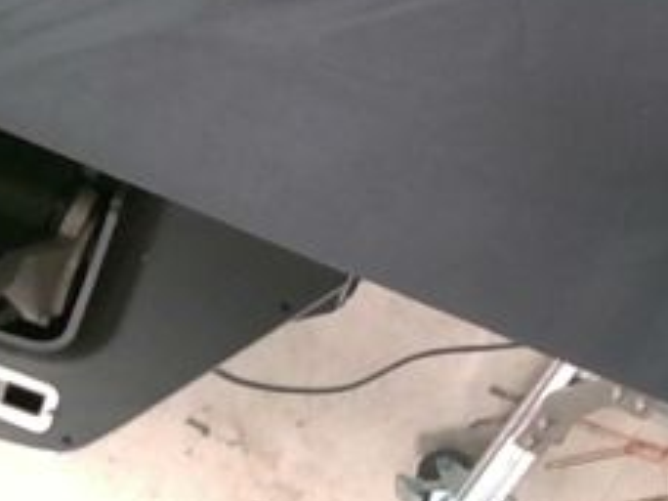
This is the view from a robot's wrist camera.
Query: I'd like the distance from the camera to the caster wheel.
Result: 125.6 cm
